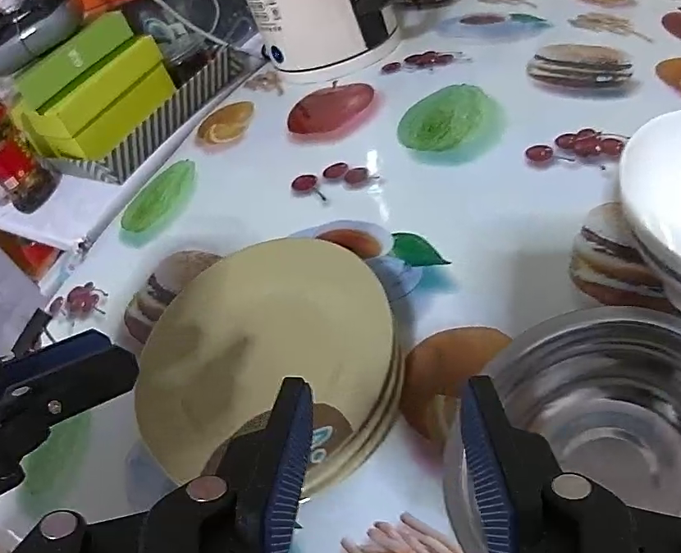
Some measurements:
In this image, which is closer: the point at x=672, y=222 or the point at x=145, y=262? Tell me briefly. -> the point at x=672, y=222
How much distance separates the camera from the point at x=70, y=199? (in mm) Tell me briefly. -> Maybe 538 mm.
Find how much deeper the point at x=484, y=356 is than the point at x=514, y=469 in this image. (in mm) Tell me briefly. -> By about 162 mm.
